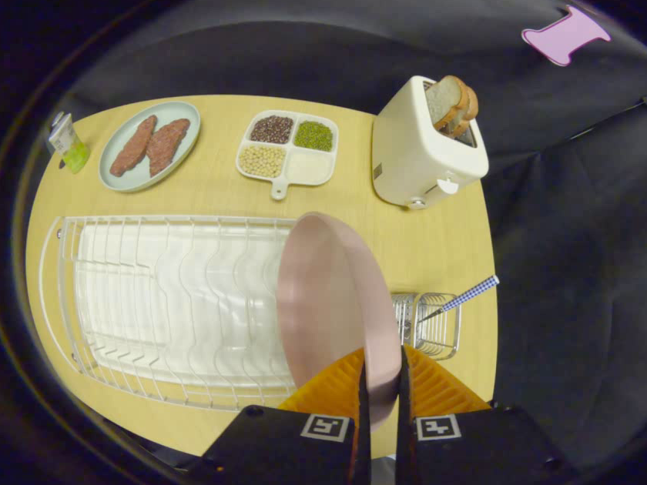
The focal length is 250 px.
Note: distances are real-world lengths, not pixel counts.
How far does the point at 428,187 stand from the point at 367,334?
0.991 ft

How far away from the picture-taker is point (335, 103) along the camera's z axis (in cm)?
51.3

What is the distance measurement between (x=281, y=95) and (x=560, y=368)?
1.254m

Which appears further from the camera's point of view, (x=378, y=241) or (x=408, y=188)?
(x=378, y=241)

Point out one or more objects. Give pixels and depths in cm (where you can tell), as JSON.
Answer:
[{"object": "small green bottle", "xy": [68, 144]}, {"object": "wooden table", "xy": [417, 248], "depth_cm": 41.9}, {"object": "small wire basket", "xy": [436, 324]}, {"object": "spoon", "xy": [465, 297]}, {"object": "white wire dish rack", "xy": [156, 309]}, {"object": "white toaster", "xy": [422, 151], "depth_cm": 27.8}]

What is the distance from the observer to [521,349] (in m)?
0.615

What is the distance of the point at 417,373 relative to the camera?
97 millimetres

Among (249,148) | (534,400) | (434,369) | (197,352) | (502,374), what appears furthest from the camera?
(502,374)

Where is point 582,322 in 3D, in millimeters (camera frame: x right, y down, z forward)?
(769, 284, 397)

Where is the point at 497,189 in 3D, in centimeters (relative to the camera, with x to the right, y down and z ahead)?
(65.5, -25.1, 77.0)

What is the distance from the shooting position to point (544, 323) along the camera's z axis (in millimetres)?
539

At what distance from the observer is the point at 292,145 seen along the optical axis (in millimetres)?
398

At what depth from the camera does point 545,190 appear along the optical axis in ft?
1.855

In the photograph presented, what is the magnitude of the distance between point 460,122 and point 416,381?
354mm

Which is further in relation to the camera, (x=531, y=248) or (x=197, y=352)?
(x=531, y=248)

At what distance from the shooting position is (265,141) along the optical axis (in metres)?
0.389

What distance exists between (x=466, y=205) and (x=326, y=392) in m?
0.527

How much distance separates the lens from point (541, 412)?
414 millimetres
